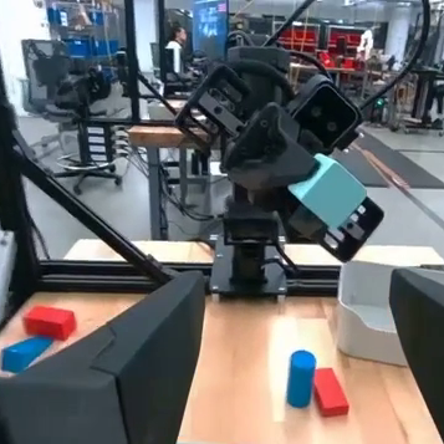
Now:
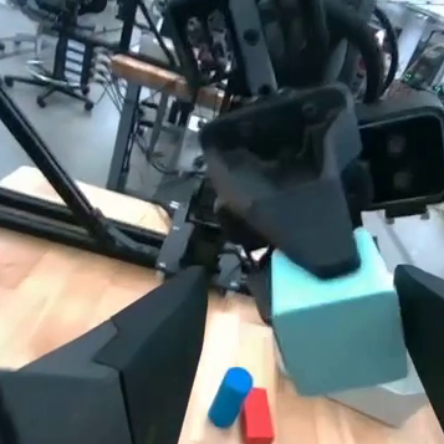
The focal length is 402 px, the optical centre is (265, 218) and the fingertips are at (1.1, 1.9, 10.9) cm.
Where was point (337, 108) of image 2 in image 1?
[276, 113]
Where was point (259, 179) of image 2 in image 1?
[262, 166]
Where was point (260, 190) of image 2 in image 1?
[266, 170]
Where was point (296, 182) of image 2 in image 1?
[279, 156]
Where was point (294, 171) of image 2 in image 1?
[275, 153]
